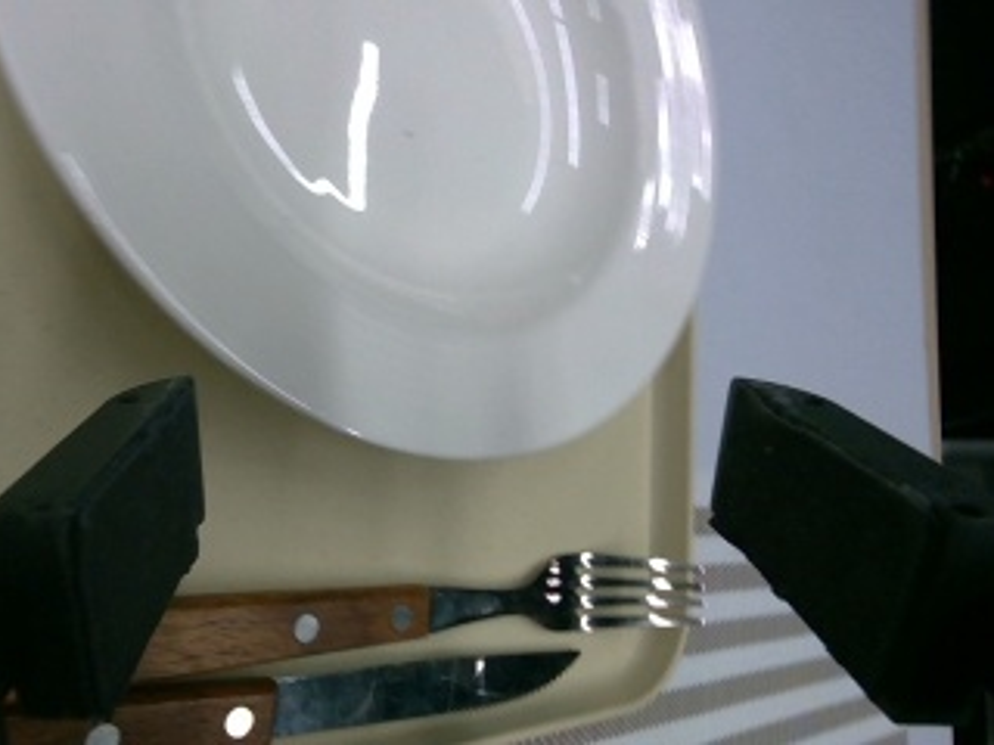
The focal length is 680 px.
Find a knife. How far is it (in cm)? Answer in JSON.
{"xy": [253, 709], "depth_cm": 14.3}
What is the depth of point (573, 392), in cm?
17.4
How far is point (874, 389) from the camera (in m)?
0.379
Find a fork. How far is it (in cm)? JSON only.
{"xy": [594, 591], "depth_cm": 21.8}
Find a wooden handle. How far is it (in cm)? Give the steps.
Location: (218, 631)
Endpoints: (276, 594), (285, 656)
Apparent size = sqrt((285 - 276)**2 + (656 - 594)**2) = 63 px
Real size ~ 1.4 cm
Depth = focal length * real size / apparent size = 680 * 1.4 / 63 = 15.1 cm
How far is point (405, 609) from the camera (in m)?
0.171
